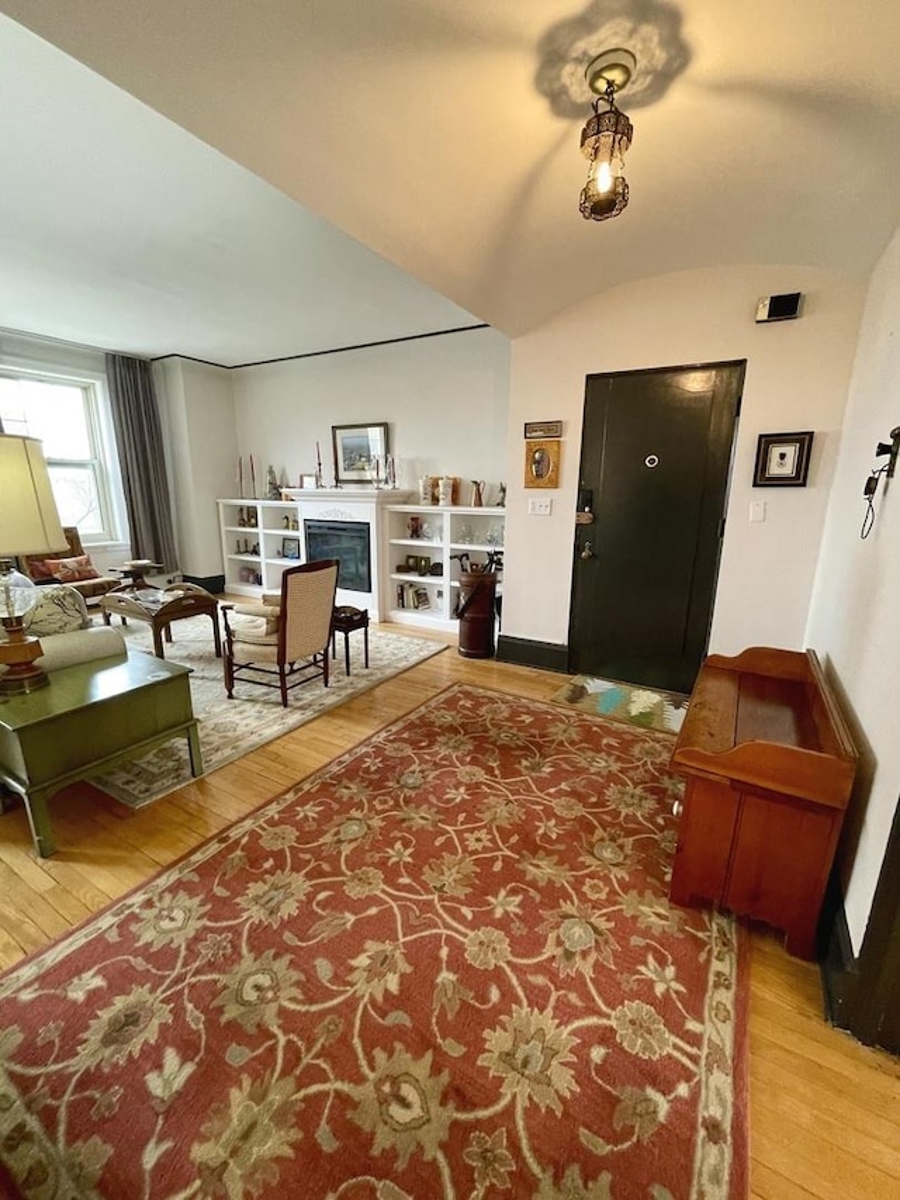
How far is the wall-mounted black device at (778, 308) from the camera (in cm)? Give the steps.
Endpoints: (756, 310), (802, 305)
True size ≈ 24.7 cm
Size in pixels = √((802 - 756)² + (310 - 305)²) = 46 px
Focal length ≈ 490 px
Depth = focal length × true size / size in pixels = 490 × 24.7 / 46 = 263.1 cm
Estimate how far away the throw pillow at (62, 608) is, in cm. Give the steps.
Endpoints: (25, 620), (90, 620)
True size ≈ 33.5 cm
Size in pixels = 90 - 25 = 65 px
Depth = focal length × true size / size in pixels = 490 × 33.5 / 65 = 252.5 cm
